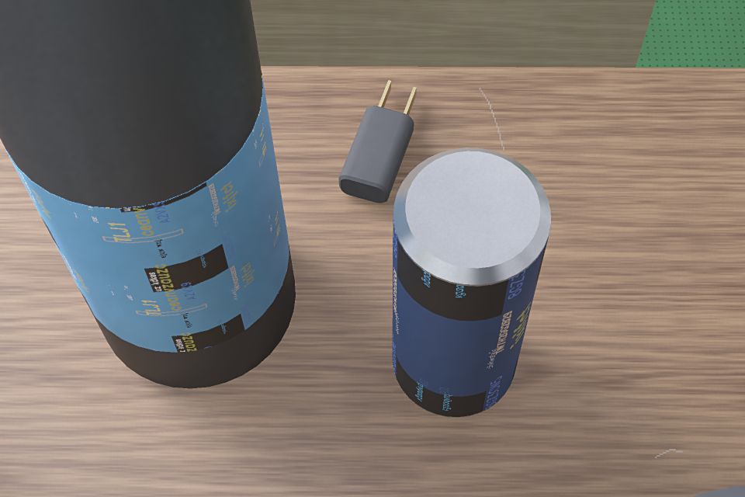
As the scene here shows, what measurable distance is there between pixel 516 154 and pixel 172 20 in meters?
0.282

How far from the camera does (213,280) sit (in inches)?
16.90

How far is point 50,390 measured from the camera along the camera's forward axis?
0.509 metres

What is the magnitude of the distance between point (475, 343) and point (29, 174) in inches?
6.53

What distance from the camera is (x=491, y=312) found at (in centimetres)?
40.6

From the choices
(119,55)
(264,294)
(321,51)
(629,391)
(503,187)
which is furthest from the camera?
(321,51)

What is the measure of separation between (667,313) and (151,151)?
0.268m

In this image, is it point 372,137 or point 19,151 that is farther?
point 372,137

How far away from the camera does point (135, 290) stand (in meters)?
0.424

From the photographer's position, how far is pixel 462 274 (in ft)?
1.262

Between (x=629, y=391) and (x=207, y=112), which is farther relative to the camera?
(x=629, y=391)

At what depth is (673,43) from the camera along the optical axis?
1344mm

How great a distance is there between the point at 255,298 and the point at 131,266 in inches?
2.72

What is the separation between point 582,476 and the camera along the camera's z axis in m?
0.488

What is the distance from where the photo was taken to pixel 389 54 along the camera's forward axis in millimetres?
987

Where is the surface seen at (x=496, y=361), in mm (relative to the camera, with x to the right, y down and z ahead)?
(47, 43, 451)

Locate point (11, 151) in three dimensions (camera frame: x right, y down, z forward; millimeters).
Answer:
(-112, -30, 368)
